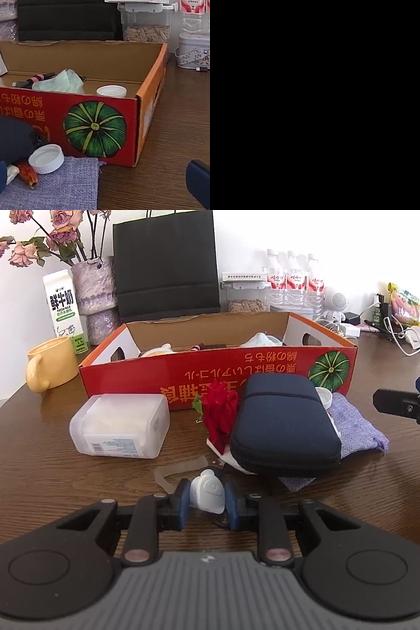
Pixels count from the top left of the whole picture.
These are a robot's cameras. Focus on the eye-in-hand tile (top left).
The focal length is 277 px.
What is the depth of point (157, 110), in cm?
36.0
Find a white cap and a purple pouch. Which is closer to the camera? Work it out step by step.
White cap: at (46, 159), depth ≈ 22.3 cm
Purple pouch: at (56, 196), depth ≈ 20.0 cm
Comparison: 20.0 < 22.3
Answer: purple pouch
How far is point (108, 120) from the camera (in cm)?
23.5
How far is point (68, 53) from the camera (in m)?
0.47
